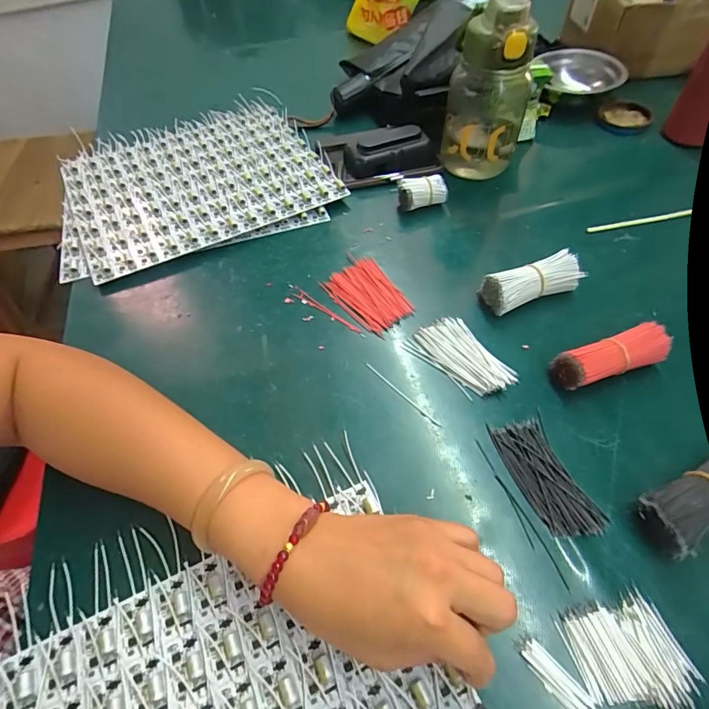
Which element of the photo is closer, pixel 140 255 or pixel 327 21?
pixel 140 255

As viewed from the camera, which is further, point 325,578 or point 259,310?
point 259,310

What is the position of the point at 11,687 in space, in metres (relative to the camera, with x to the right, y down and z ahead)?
(-0.200, 0.194, 0.245)

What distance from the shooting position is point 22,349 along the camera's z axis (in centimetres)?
28.3

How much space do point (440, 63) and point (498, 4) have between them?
0.143 m

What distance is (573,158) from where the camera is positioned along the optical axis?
519mm

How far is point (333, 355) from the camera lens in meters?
0.380

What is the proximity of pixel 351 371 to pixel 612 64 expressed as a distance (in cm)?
56.1

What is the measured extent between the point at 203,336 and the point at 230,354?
0.036m

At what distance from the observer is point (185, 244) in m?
0.450

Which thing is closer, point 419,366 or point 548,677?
point 548,677

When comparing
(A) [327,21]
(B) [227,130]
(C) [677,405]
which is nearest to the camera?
(C) [677,405]

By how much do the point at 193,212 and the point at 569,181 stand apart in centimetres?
43.4

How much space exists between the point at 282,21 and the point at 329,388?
95.4cm

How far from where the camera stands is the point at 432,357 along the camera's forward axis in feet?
1.218

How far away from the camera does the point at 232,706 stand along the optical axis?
0.785ft

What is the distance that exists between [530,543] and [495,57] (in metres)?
0.422

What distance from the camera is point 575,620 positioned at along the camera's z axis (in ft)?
0.849

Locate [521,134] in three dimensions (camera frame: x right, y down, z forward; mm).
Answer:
(208, -275, 525)

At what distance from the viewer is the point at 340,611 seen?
0.209m

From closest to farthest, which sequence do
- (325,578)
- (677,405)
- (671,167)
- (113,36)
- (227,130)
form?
(325,578)
(677,405)
(671,167)
(227,130)
(113,36)

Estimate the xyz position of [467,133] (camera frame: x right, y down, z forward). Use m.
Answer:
(0.126, -0.246, 0.469)

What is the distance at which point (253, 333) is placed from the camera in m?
0.397
